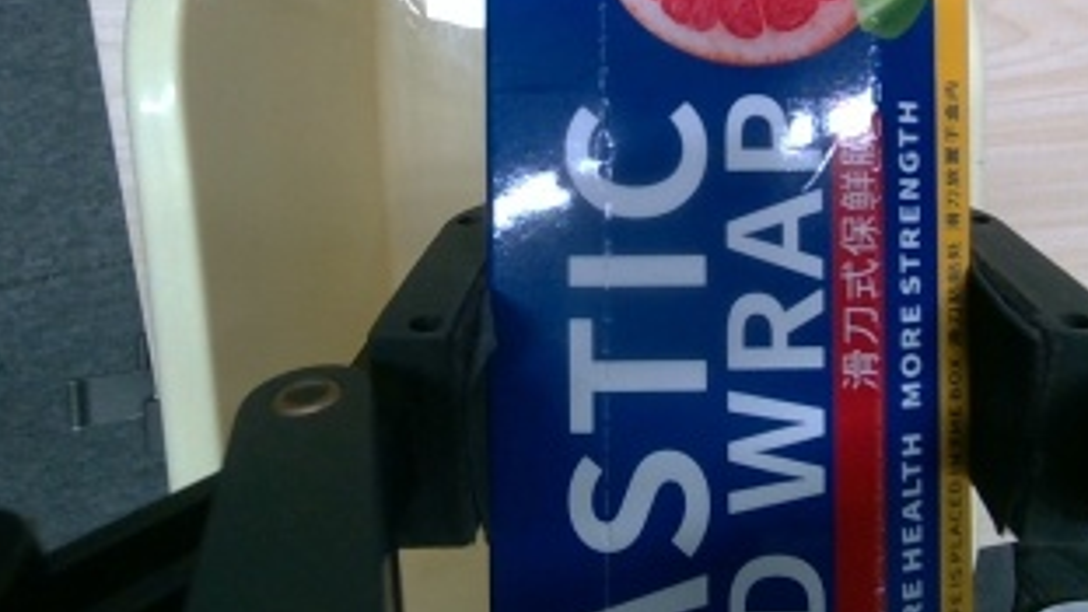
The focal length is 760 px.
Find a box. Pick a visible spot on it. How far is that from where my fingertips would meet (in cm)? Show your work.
Where the fingertips would meet: at (708, 257), depth ≈ 11.4 cm
Box: at (725, 222), depth ≈ 8.2 cm
Forward = object depth - fingertip depth = 8.2 - 11.4 = -3.2 cm
Right of the fingertips ≈ -0.1 cm
Down from the fingertips ≈ -0.6 cm
Distance = sqrt(forward^2 + right^2 + down^2) = sqrt((-3.2)^2 + (-0.1)^2 + (-0.6)^2) = 3.3 cm
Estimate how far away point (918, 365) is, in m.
0.083
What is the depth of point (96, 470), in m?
0.917
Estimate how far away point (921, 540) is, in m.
0.083
